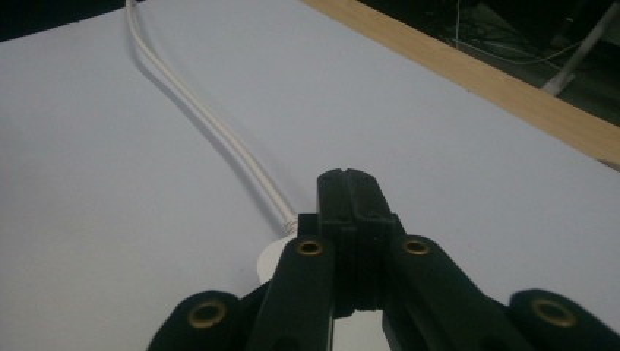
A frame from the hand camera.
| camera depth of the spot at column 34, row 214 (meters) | 0.23 |
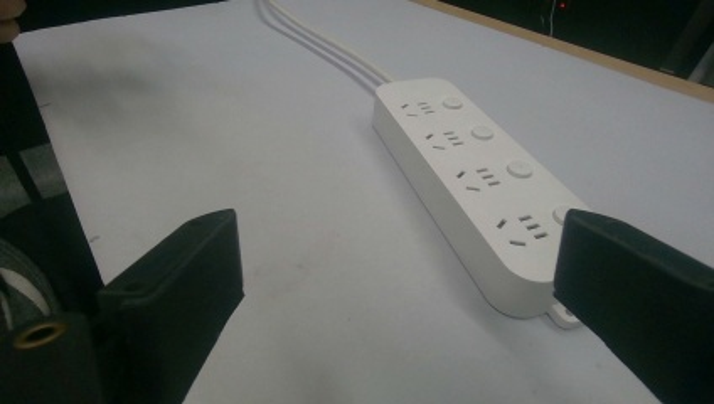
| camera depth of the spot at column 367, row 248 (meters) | 0.21 |
